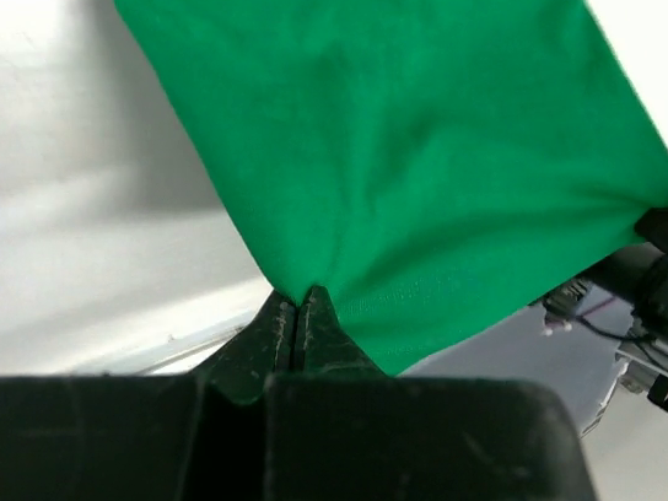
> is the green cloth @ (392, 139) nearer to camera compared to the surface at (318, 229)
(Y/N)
N
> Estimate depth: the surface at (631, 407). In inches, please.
Approximately 105.1 inches.
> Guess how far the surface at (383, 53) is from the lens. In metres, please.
Approximately 0.226 metres.
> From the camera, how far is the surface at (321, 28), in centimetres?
I'd say 20.5 centimetres.
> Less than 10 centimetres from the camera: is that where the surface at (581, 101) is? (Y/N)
N
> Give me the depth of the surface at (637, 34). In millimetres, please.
About 366 millimetres.
